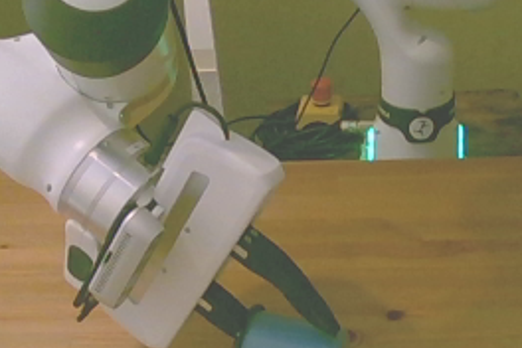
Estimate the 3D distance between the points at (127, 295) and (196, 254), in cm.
8.6
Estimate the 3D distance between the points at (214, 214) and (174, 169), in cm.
4.3
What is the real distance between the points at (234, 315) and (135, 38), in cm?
22.4
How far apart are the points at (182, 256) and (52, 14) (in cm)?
19.5
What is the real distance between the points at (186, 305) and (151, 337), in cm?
5.0
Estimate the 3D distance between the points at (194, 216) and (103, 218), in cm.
6.7
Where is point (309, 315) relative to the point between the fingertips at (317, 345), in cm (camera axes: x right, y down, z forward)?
-0.6, -2.6, -2.2
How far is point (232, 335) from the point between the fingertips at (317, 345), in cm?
6.8
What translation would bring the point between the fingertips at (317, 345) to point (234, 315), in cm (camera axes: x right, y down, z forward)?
-6.5, -2.2, 1.0
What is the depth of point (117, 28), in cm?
51.4
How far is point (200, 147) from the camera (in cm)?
54.5
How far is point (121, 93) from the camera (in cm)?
59.0
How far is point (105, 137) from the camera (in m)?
0.581
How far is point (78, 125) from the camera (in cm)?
57.9
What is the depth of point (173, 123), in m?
0.560
